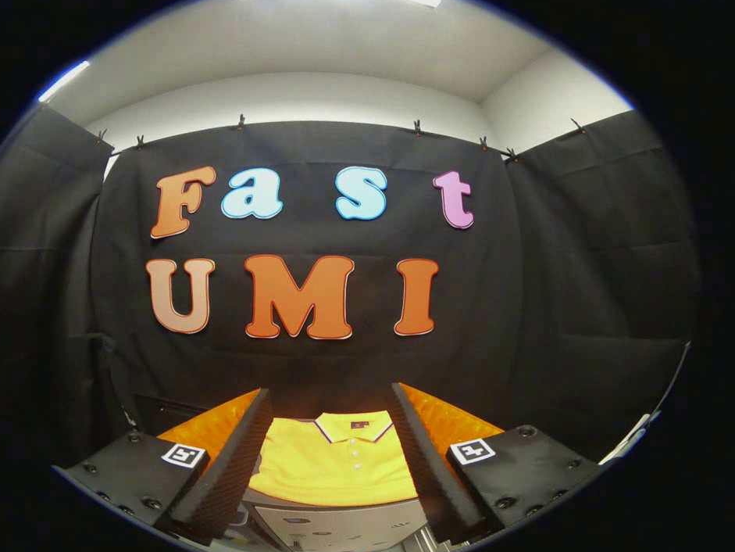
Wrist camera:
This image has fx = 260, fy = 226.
- what depth is the white wall at (294, 98) at
A: 4.470 meters B: 2.800 meters C: 1.753 meters D: 1.098 meters
- D
- Report the depth value at the folded yellow polo shirt at (333, 465).
A: 0.329 meters B: 0.181 meters C: 0.598 meters
- A
- Q: distance between the folded yellow polo shirt at (333, 465) and the spot at (340, 214)?
A: 0.501 meters B: 1.655 meters C: 0.910 meters
- C
- What's the camera's distance to the spot at (440, 132)?
A: 0.806 meters B: 1.308 meters
- B
- Which is farther away in this picture, the spot at (234, 109) or the spot at (212, 381)?
A: the spot at (234, 109) B: the spot at (212, 381)
- A
- Estimate the true distance between the spot at (312, 189) and the white wall at (294, 98).
A: 0.492 meters B: 0.837 meters C: 0.289 meters
- B
